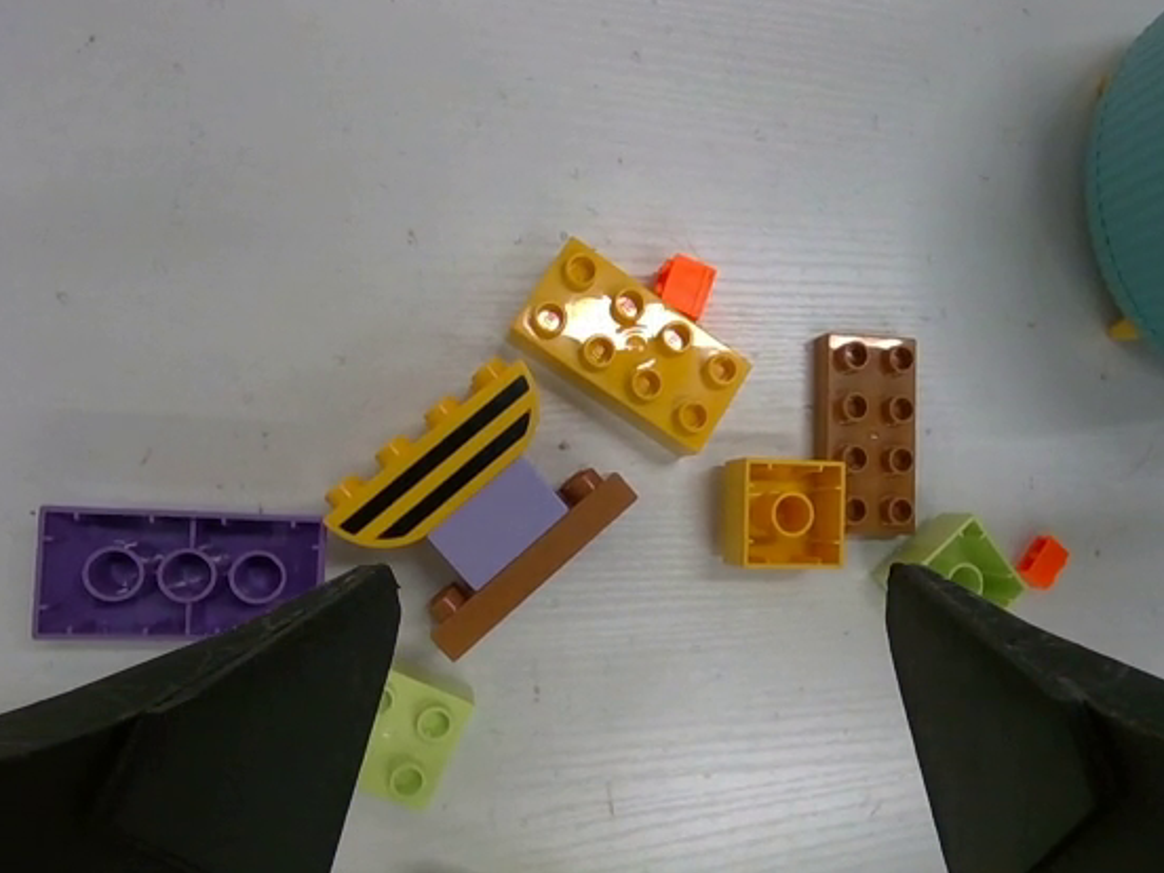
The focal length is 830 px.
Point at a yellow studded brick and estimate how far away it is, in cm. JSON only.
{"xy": [631, 365], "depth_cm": 23.2}
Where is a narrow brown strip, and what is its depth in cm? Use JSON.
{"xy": [540, 557], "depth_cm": 21.2}
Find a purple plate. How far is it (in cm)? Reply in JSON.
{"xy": [178, 572], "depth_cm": 20.2}
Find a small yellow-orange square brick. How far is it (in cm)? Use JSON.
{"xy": [785, 511], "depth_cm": 24.8}
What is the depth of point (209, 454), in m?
0.22
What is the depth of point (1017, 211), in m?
0.29
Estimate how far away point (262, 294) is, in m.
0.22
